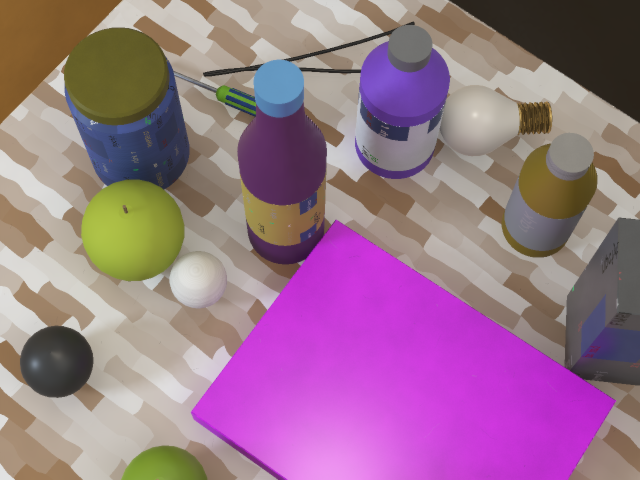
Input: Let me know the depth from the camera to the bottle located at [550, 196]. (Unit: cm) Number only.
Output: 79.3
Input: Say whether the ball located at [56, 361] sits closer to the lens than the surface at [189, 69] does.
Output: Yes.
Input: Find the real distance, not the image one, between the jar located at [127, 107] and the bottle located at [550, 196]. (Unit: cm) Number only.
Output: 29.8
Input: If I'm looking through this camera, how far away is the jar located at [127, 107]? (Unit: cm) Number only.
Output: 77.9
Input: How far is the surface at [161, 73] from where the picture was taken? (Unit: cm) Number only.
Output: 78.9
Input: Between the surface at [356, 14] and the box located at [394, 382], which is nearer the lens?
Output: box located at [394, 382]
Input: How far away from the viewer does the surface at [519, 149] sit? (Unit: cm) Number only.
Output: 91.8
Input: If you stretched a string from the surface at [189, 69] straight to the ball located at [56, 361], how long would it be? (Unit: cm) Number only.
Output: 27.9
